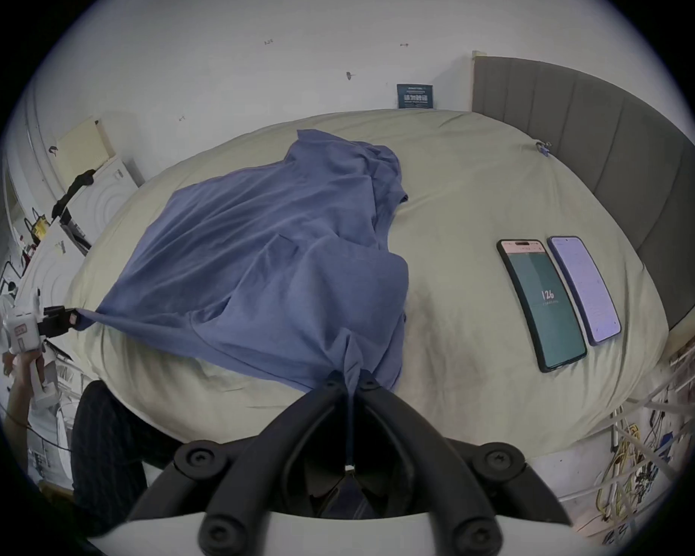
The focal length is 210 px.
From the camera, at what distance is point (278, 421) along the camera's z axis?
0.06 m

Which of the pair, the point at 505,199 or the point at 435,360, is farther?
the point at 505,199

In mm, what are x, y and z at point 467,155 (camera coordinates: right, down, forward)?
(243, -252, 344)

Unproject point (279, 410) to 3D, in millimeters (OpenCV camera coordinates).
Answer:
(-60, 115, 157)

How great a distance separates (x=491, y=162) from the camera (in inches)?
12.62

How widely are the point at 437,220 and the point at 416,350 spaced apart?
17.2 cm

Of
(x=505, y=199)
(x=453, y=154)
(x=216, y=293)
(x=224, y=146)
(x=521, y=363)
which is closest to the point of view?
(x=521, y=363)

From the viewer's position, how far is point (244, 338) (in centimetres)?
17.4

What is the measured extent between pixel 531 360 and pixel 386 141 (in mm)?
493

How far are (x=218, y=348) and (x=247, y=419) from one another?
73mm

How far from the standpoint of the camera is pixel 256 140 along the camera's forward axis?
65.2cm

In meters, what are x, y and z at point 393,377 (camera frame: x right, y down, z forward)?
(0.036, 0.080, 0.157)

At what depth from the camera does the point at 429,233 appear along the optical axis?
0.812 feet

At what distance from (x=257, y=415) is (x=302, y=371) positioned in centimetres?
6.6

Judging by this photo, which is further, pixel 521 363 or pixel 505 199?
pixel 505 199

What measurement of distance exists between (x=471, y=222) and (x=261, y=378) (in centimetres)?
30.3

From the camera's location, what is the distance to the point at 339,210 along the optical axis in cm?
26.0

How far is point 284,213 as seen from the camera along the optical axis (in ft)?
0.93

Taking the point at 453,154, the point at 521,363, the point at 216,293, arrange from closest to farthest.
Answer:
the point at 521,363, the point at 216,293, the point at 453,154

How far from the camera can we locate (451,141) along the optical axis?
0.39 m

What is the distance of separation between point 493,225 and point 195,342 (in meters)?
0.39

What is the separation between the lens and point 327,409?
7.4 centimetres
